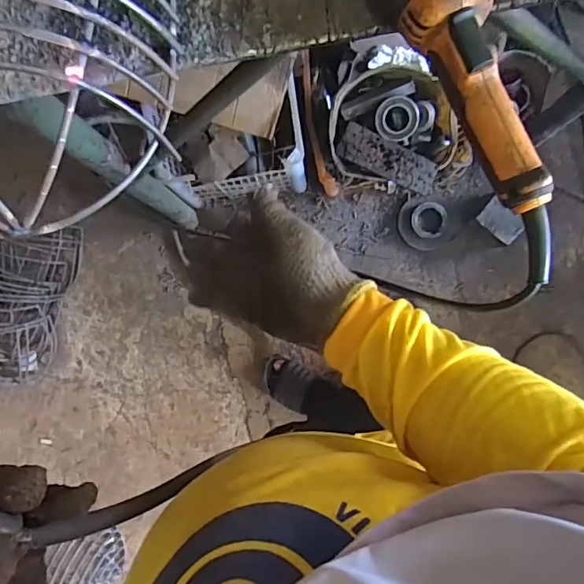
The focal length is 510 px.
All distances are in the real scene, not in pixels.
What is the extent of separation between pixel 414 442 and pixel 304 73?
0.935 metres

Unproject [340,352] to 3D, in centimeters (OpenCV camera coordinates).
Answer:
(3.8, 4.7, 39.6)

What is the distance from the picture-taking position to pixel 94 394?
1271 mm

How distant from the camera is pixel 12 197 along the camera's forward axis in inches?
50.91

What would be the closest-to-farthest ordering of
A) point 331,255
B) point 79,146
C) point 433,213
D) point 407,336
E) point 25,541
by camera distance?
point 25,541 < point 407,336 < point 331,255 < point 79,146 < point 433,213

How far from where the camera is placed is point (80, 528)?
32.2 cm

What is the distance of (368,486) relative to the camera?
0.311m

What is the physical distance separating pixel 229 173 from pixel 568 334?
0.907 meters

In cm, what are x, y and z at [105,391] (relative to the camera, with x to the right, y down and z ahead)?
(-46.9, 25.1, 127.2)

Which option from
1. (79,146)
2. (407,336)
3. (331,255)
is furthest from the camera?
(79,146)

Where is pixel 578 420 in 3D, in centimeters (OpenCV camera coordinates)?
(16.7, 7.5, 29.5)

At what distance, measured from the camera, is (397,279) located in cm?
124.2

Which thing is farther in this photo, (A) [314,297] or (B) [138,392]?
(B) [138,392]

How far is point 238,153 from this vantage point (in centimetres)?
109.0

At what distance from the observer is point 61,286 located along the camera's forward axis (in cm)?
125.7

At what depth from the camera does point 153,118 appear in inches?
40.71

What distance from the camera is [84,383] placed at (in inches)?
50.04

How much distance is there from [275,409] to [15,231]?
1.005 meters

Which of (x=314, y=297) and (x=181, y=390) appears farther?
(x=181, y=390)

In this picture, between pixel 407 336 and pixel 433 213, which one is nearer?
pixel 407 336

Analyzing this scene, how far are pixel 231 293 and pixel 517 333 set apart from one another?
975 mm

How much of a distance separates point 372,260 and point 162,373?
59.5cm

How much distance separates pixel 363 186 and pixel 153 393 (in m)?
0.730
